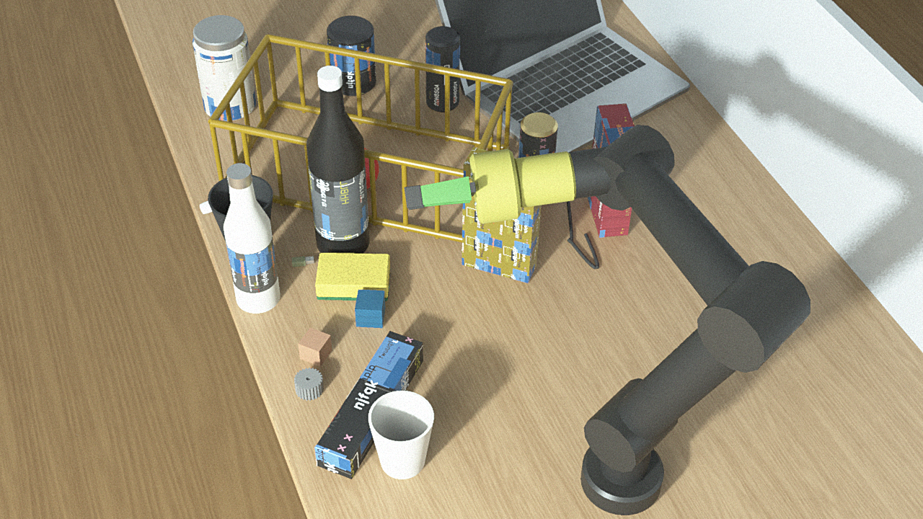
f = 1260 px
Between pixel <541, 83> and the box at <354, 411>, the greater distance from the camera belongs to pixel <541, 83>.
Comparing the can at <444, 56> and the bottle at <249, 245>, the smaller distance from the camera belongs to the bottle.
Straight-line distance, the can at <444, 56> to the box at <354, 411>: 0.6 m.
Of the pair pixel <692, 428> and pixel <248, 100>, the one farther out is pixel <248, 100>.
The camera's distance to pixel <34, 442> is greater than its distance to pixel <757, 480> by 1.0 m.
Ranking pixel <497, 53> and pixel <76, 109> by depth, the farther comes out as pixel <76, 109>.
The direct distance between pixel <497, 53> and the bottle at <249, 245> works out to 0.6 m.
